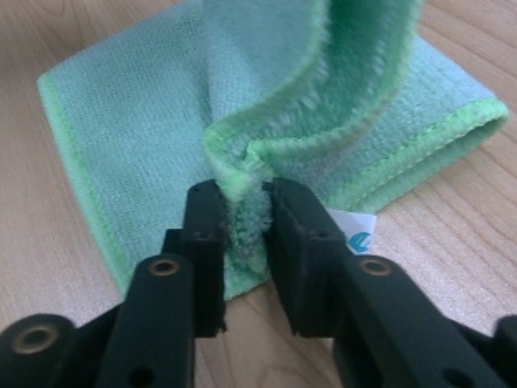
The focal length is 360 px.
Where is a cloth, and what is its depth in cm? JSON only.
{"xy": [265, 85], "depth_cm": 11.2}
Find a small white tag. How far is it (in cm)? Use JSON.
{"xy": [355, 223], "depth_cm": 9.1}
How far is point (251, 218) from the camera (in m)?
0.091
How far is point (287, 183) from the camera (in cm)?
9.2
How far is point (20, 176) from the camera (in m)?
0.156
